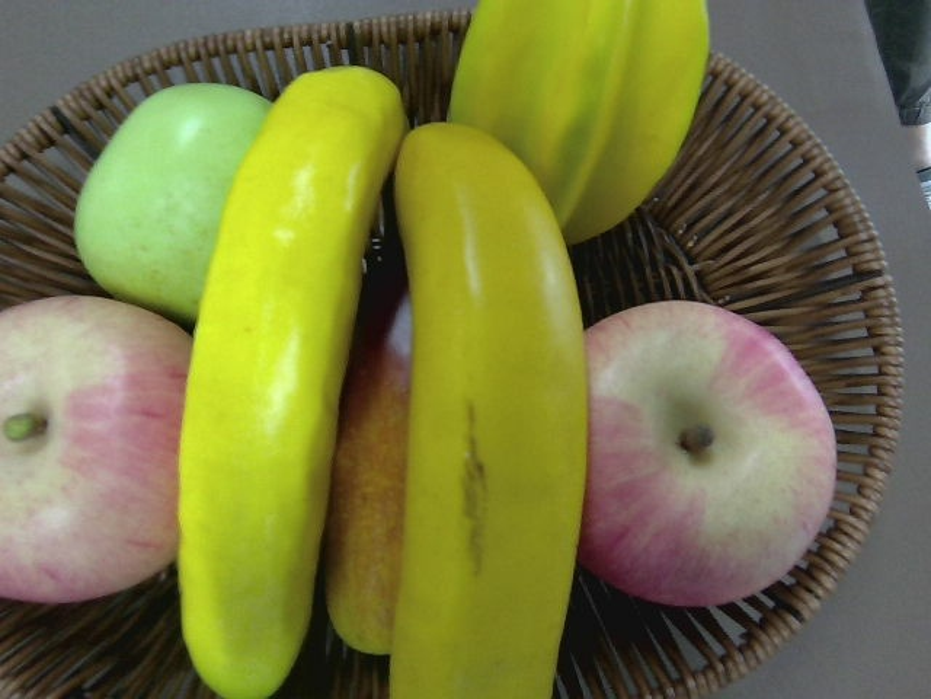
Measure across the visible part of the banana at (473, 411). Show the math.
Actual size ≈ 4.0 cm
Edges: (410, 411), (585, 413)
Size in pixels = √((585 - 410)² + (413 - 411)²) = 175 px
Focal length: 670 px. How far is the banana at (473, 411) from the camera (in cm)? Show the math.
Distance from the camera = focal length · actual size / size in pixels = 670 · 4.0 / 175 = 15.3 cm
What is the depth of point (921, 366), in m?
0.252
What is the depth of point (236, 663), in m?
0.170
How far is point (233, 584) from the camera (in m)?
0.162
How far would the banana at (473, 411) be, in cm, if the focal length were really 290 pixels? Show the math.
Distance from the camera = focal length · actual size / size in pixels = 290 · 4.0 / 175 = 6.6 cm
